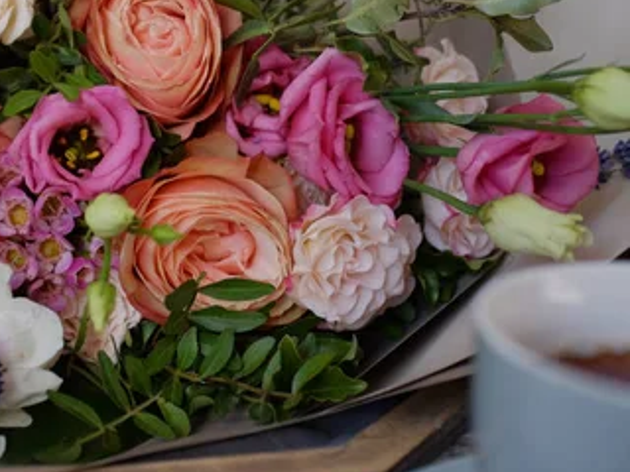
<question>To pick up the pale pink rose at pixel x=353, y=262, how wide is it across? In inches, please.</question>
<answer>2.0 inches, roughly.</answer>
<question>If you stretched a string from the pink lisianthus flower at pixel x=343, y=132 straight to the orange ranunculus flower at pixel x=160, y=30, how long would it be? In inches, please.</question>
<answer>Just about 3.5 inches.</answer>
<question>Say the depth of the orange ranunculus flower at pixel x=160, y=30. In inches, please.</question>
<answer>About 27.8 inches.</answer>
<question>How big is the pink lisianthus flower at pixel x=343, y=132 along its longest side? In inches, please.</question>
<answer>It's 2.4 inches long.</answer>
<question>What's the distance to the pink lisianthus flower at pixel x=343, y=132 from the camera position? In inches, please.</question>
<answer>That's 26.7 inches.</answer>
